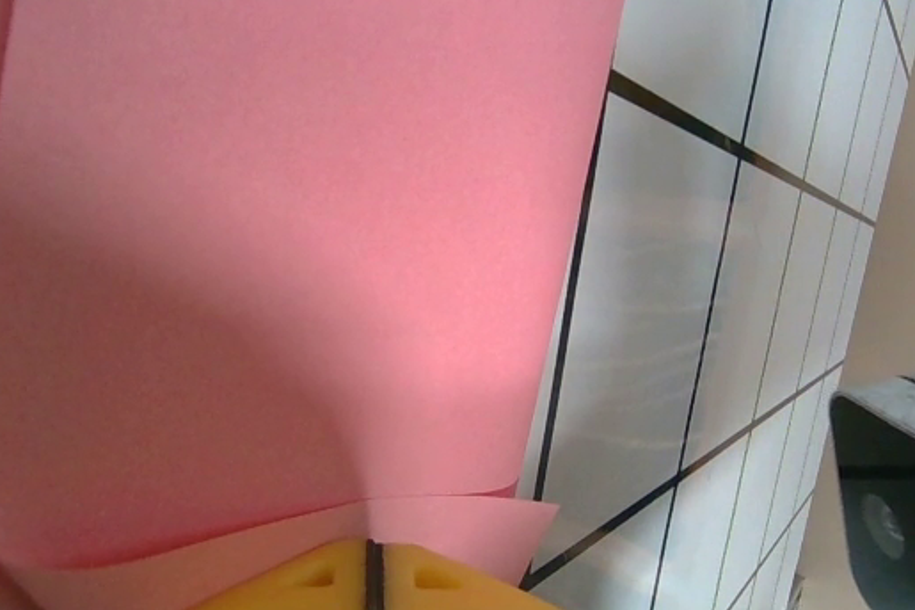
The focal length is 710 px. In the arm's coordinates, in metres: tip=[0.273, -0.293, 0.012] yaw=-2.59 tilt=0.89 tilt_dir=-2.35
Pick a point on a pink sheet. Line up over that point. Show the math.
Pink sheet: pixel (290, 121)
Where the gripper would land: (348, 565)
Gap right in the image ≈ -0.009 m
Gap up in the image ≈ 0.058 m
Image right, in the arm's axes = (cos(yaw), sin(yaw)) = (cos(-2.59), sin(-2.59)) = (-0.852, -0.524)
Image up, in the arm's axes = (-sin(yaw), cos(yaw)) = (0.524, -0.852)
Move = gap right * image right + gap up * image up = -0.009 * (-0.852, -0.524) + 0.058 * (0.524, -0.852) = (0.038, -0.045) m
Goal = tip + move = (0.273, -0.293) + (0.038, -0.045) = (0.311, -0.338) m
Length of the move = sqrt(0.038^2 + (-0.045)^2) = 0.059 m
Lined up to begin with (within 0.02 m)? 0.059 >= 0.02, so no
